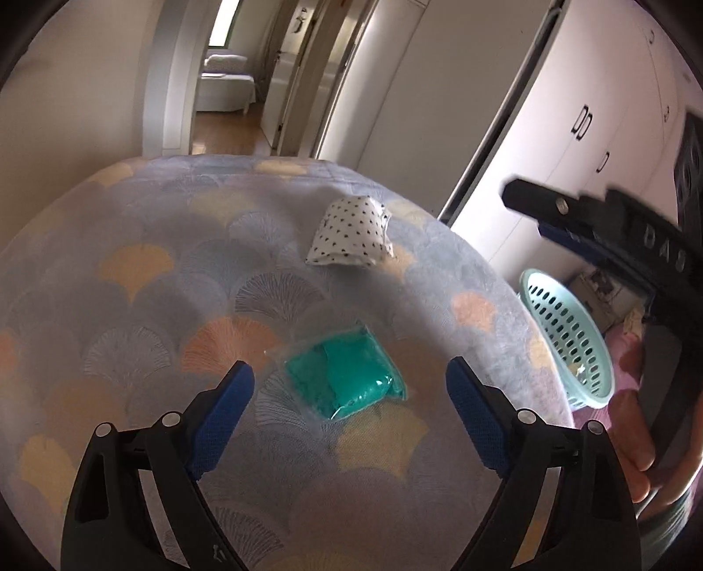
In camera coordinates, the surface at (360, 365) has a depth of 13.4 centimetres.
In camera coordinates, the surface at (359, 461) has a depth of 11.5 centimetres.
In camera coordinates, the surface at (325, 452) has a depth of 11.4 centimetres.
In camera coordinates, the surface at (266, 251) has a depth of 18.5 centimetres.
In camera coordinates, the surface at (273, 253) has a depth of 18.7 centimetres.
